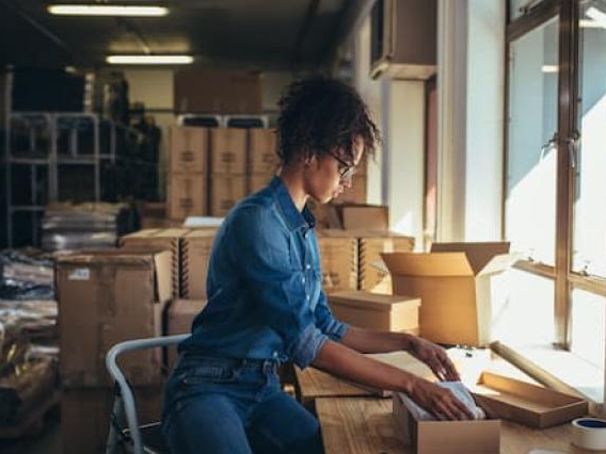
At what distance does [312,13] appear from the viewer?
8137mm

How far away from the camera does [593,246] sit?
2.49 m

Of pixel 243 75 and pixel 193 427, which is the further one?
pixel 243 75

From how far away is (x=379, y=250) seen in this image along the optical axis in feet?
13.2

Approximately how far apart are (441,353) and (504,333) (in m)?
1.13

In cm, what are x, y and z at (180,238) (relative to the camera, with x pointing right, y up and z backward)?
(-60, -6, -393)

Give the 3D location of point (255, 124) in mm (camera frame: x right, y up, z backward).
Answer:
(-440, 958, -7399)

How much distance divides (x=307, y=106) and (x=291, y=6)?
635 centimetres

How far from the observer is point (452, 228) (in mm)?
3369

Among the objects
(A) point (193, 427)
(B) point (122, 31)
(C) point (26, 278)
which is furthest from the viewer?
(B) point (122, 31)

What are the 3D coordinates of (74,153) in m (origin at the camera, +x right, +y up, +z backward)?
(-2.33, 0.75, -8.20)

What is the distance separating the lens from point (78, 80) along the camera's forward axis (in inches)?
327

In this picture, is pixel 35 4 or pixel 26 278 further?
pixel 35 4

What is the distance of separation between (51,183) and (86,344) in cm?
504

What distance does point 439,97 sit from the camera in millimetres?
3490

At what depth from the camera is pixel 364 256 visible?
157 inches

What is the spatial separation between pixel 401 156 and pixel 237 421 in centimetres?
385

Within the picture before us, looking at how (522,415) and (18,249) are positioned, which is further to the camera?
(18,249)

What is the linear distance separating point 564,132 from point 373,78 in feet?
7.01

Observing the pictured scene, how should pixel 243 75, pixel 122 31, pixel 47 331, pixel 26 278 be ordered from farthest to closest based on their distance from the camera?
pixel 122 31, pixel 243 75, pixel 26 278, pixel 47 331

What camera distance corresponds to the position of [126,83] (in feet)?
35.1

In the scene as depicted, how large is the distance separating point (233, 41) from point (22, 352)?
624cm

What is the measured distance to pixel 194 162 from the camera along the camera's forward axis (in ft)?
20.9
